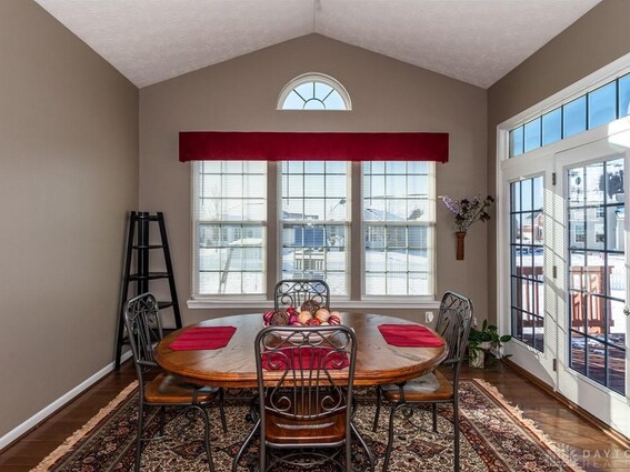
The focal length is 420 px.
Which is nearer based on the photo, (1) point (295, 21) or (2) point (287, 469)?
(2) point (287, 469)

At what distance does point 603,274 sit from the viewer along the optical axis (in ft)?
9.29

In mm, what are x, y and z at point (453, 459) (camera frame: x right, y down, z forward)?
(781, 1256, 2376)

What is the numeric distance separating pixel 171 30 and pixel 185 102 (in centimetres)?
96

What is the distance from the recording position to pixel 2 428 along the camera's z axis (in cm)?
251

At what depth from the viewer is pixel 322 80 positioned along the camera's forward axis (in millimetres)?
4504

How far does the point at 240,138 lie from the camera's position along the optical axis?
4366mm

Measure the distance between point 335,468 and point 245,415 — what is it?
2.97 ft

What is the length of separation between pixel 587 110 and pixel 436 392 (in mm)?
2258

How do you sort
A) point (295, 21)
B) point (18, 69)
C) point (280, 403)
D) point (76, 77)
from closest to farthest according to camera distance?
1. point (280, 403)
2. point (18, 69)
3. point (76, 77)
4. point (295, 21)

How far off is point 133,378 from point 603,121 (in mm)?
4162

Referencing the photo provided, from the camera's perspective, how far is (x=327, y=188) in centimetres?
451

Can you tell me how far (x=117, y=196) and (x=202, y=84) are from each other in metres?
1.46

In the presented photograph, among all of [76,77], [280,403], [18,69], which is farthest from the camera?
[76,77]

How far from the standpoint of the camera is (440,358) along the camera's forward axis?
2084mm

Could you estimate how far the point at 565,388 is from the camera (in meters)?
3.21

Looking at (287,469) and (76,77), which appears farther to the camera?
(76,77)

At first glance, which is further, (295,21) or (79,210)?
(295,21)

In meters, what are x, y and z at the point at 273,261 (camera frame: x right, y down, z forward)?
(-0.44, 0.27, 4.49)

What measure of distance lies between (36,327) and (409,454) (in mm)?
2544

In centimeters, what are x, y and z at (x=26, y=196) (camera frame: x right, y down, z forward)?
(-188, -26, 273)

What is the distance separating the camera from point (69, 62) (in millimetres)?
3214

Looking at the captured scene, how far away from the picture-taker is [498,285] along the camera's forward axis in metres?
4.23
